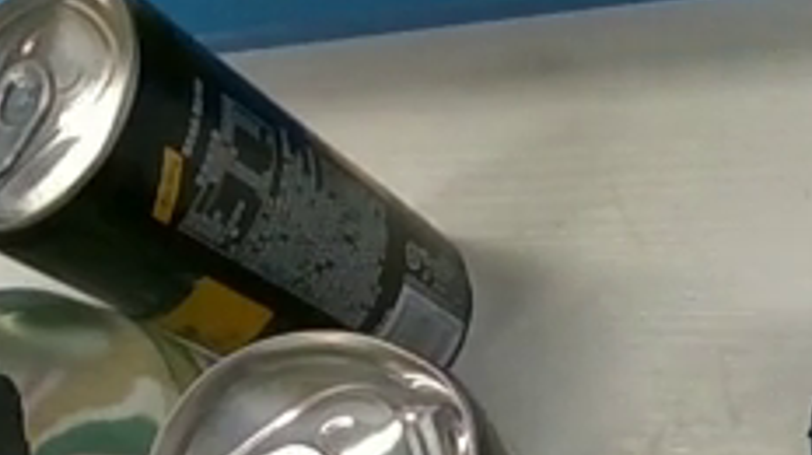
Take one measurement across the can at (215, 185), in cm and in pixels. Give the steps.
Actual size ≈ 5.1 cm
Edges: (123, 309), (274, 107)
Apparent size = √((274 - 123)² + (309 - 107)²) = 252 px
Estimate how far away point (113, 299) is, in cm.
27.6
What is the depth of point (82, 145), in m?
0.250
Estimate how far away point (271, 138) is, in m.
0.283
